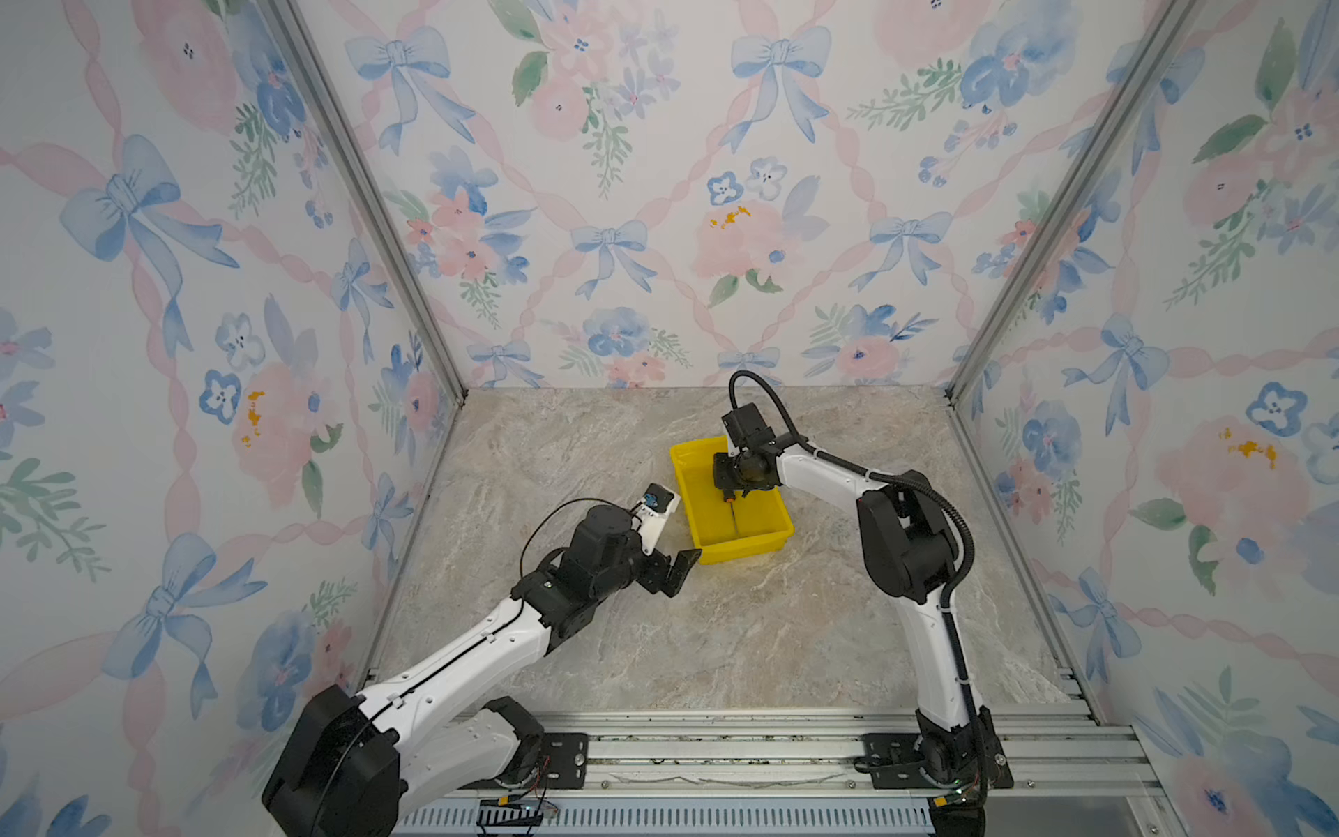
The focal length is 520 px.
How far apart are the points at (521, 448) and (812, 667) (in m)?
0.71
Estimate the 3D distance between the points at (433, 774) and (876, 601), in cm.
71.3
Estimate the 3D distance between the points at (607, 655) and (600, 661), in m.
0.01
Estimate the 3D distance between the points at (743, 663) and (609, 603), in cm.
24.8
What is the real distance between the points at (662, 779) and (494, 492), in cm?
60.5
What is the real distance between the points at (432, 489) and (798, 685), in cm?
81.9
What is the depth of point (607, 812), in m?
0.72
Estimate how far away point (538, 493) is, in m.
1.05
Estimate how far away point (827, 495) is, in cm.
69.5
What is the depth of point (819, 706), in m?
0.81
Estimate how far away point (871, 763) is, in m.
0.75
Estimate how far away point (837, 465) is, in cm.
68.8
